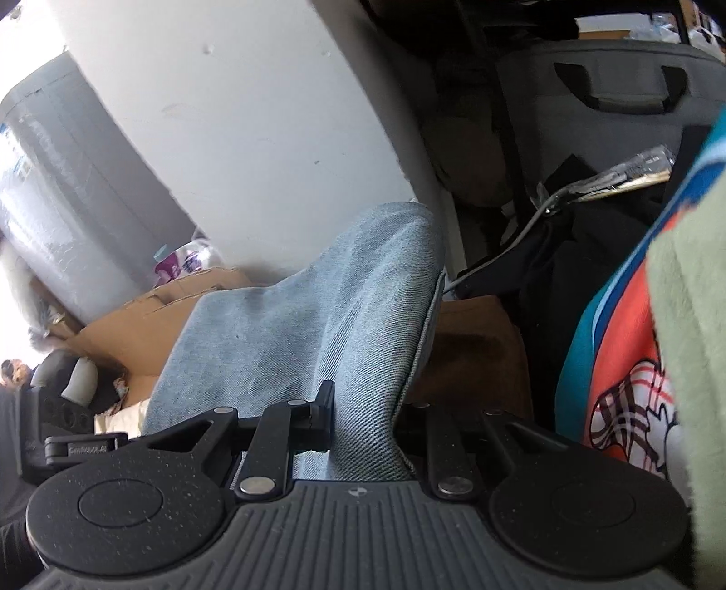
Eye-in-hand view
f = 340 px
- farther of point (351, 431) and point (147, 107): point (147, 107)
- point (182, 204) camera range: 14 inches
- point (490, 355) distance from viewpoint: 11 inches
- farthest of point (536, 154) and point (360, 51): point (536, 154)
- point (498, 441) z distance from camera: 3 inches
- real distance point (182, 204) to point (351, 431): 14 inches
